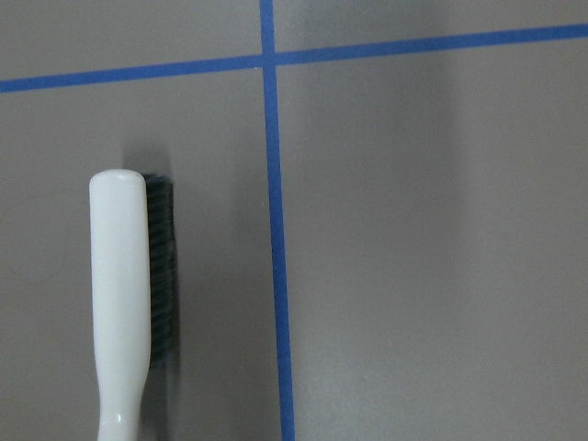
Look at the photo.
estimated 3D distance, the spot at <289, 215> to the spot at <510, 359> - 184 mm.
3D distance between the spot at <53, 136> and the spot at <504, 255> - 352 mm.
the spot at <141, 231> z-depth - 282 mm.
